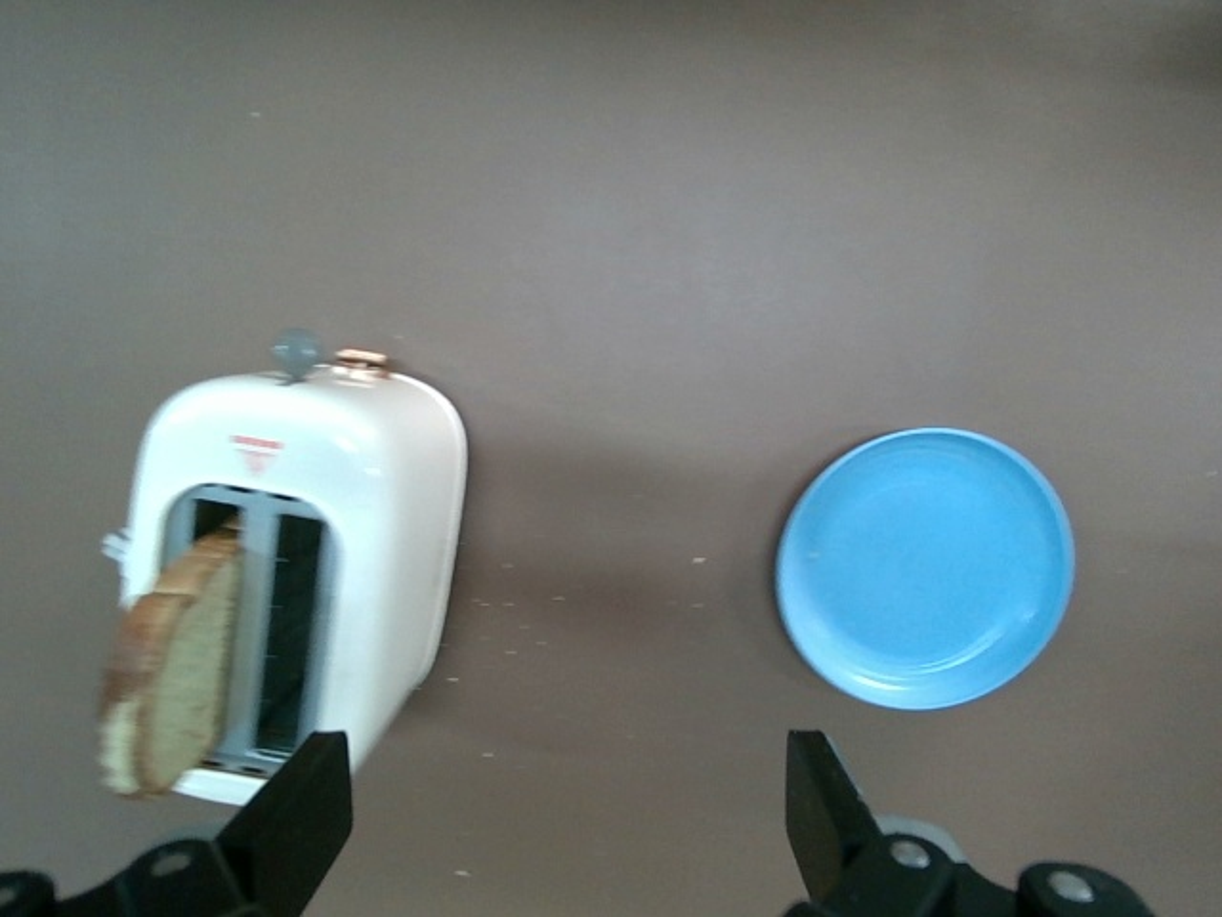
**Question:** In this image, which is closer: the blue plate or the slice? Reply in plain English.
**Answer:** Of the blue plate and the slice, the lower depth value goes to the slice.

**Question:** What's the depth to the cream toaster-like appliance? (Unit: mm) No need to be exact. Reply in plain English.
**Answer:** The image puts the cream toaster-like appliance at a depth of 350mm.

**Question:** Give your best guess for how wide the blue plate is. (Unit: mm) No need to be exact. Reply in plain English.
**Answer:** The width of the blue plate is 199mm.

**Question:** how far the slice located at column 167, row 673 from the blue plate located at column 927, row 553
(Unit: mm) No need to be exact. Reply in plain English.
**Answer:** The real-world distance between the slice located at column 167, row 673 and the blue plate located at column 927, row 553 is approximately 460mm.

